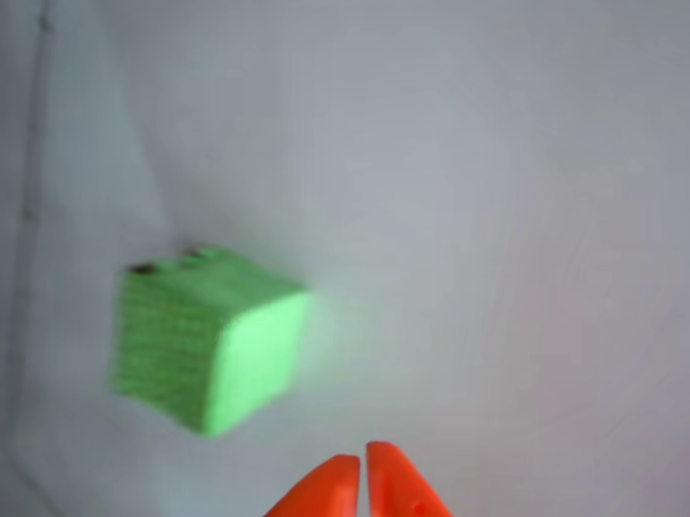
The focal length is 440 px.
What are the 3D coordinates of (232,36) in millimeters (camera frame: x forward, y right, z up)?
(117, -29, 58)

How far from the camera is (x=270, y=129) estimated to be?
0.385 ft

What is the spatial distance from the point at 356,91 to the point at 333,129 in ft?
0.034

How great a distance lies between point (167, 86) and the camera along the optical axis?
131 mm

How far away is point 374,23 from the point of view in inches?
3.91

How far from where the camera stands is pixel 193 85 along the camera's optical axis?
0.127 meters

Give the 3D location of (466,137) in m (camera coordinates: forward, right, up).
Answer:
(0.095, 0.026, 0.026)

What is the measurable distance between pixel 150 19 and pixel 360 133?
2.94 inches

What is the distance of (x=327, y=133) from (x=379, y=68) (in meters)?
0.019

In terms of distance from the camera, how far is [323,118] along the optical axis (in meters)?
0.110

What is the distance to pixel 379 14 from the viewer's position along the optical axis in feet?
0.322

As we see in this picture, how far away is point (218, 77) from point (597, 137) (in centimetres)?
9.4

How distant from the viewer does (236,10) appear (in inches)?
4.53

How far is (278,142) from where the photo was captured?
0.384 feet
